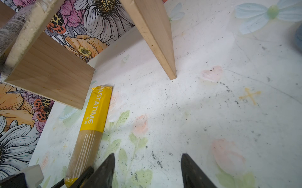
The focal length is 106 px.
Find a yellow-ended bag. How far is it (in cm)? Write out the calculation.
Position in the image: (91, 130)
Edges: (78, 133), (100, 141)
Apparent size = sqrt((100 - 78)^2 + (141 - 133)^2) = 23 px
Physical size ≈ 6.0 cm
Distance = focal length * physical size / apparent size = 106 * 6.0 / 23 = 27.7 cm
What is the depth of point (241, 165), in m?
0.135
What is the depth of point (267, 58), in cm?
16.3
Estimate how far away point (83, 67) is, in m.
0.462
